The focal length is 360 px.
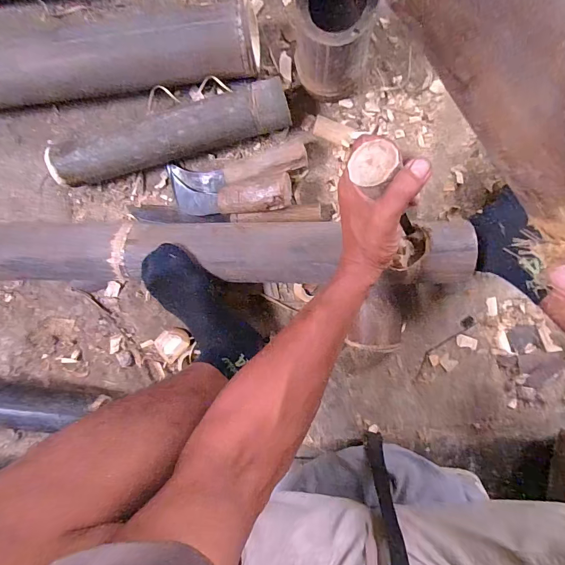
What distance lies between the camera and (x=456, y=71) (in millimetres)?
158

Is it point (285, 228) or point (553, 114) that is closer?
point (553, 114)

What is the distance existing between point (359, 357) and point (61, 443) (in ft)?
1.384

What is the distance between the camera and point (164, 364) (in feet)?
2.072

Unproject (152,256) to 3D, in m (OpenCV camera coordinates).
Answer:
(-0.170, -0.034, 0.475)

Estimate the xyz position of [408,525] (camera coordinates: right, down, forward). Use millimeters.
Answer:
(138, 268, 400)

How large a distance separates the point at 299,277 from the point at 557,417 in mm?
453

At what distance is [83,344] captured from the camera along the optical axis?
2.125 ft

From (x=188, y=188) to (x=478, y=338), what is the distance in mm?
508

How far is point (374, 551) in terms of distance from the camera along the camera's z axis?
1.221 ft

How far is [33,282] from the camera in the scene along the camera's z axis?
2.083ft

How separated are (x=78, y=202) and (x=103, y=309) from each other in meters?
0.184

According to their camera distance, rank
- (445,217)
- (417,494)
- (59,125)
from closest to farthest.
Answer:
(417,494) → (445,217) → (59,125)

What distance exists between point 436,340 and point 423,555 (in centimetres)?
28.4

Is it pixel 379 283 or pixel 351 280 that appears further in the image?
pixel 379 283

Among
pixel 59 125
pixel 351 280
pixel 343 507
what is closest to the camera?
pixel 351 280

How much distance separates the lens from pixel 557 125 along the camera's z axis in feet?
0.492

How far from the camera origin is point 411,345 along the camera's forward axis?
0.571 m

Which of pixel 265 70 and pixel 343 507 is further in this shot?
pixel 265 70

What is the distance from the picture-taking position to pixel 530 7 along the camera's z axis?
135 mm

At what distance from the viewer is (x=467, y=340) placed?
0.549 metres

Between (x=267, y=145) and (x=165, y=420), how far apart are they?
1.361 ft

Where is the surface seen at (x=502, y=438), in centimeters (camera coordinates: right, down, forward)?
(34.2, 24.3, 56.6)
